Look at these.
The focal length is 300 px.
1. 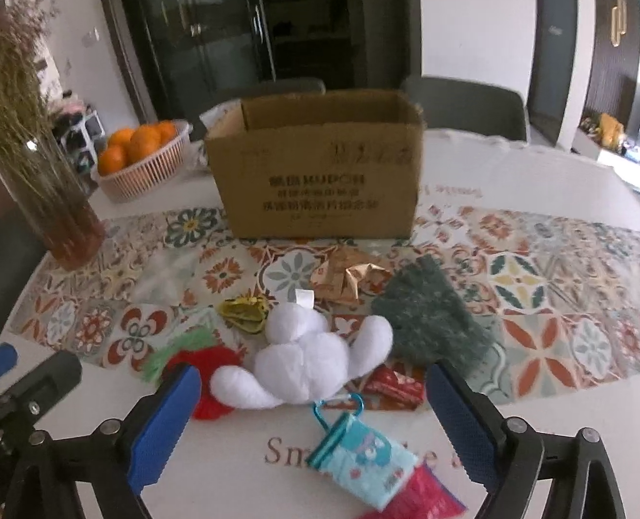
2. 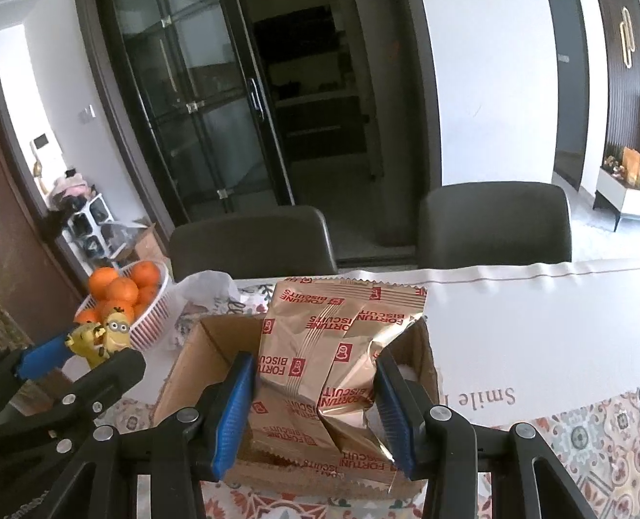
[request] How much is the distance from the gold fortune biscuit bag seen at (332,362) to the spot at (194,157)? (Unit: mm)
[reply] 1594
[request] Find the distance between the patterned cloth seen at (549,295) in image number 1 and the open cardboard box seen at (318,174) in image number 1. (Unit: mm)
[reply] 315
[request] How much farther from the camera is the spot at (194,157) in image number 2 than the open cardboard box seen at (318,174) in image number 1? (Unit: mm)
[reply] 1114
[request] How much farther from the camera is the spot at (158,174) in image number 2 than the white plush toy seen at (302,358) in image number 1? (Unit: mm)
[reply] 1247
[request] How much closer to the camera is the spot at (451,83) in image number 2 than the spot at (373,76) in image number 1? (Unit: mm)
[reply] 449
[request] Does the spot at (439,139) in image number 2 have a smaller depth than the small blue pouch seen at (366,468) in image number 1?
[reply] no
